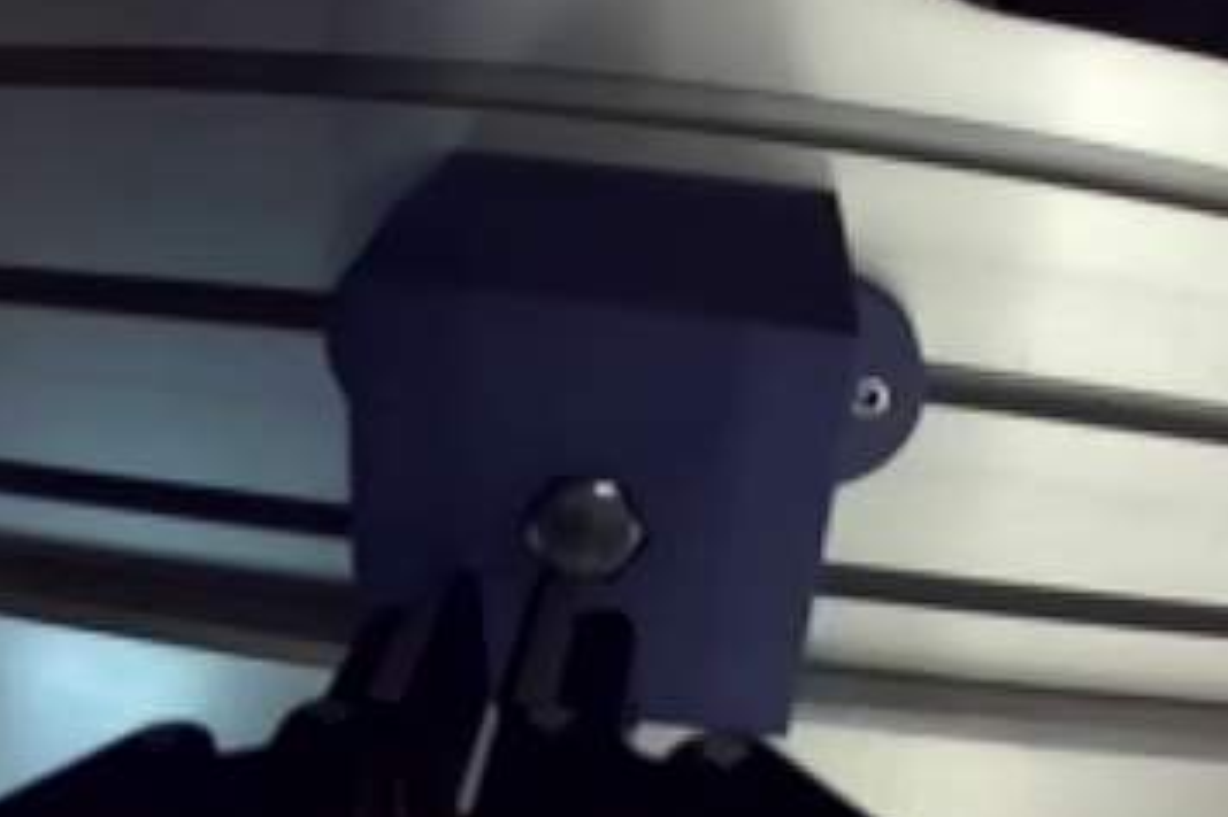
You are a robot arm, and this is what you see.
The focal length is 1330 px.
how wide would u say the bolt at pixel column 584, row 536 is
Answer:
1.7 cm.
